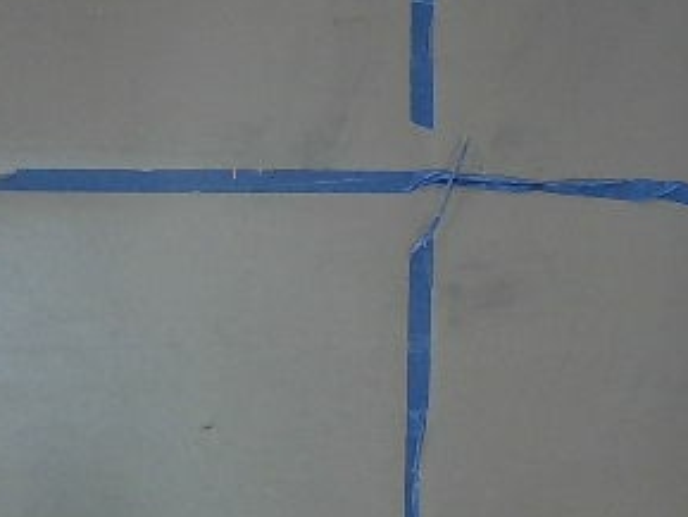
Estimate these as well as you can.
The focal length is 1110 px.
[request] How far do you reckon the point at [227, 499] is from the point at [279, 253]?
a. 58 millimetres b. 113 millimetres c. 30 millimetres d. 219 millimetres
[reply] b
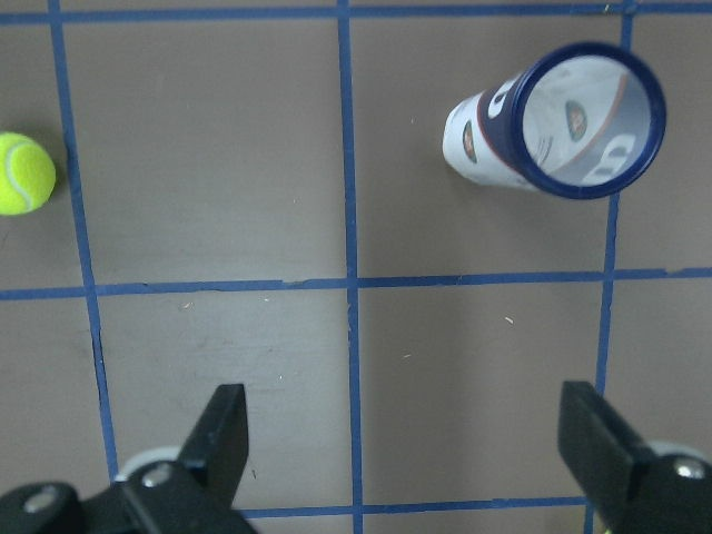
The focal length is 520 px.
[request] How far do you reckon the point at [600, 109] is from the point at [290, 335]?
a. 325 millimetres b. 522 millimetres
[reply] a
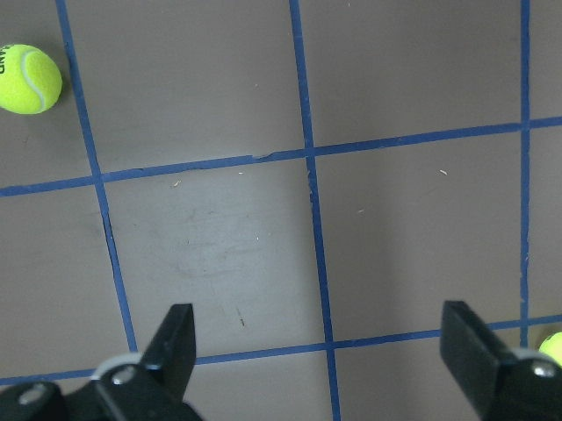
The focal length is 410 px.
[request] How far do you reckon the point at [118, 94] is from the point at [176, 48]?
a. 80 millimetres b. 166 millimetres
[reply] a
